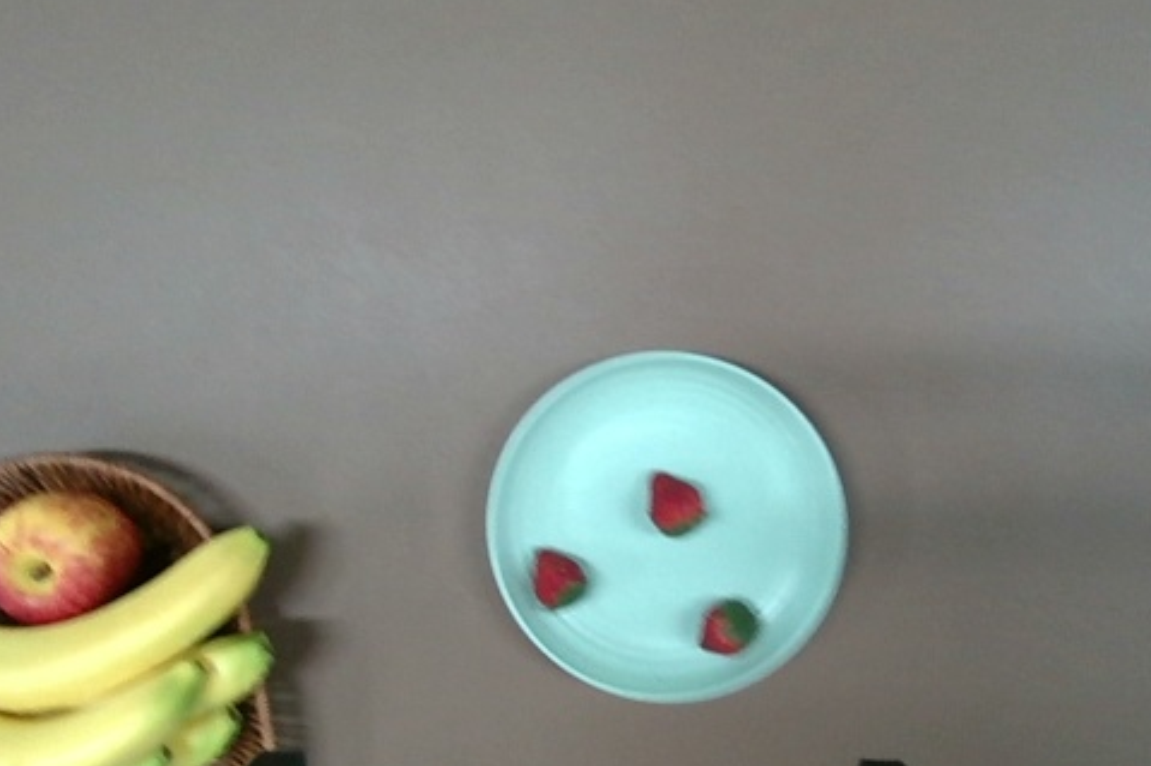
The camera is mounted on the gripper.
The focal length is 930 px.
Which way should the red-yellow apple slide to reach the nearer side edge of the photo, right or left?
left
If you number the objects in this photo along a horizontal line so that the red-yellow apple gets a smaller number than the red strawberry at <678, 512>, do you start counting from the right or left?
left
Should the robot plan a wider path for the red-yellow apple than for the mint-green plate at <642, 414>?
no
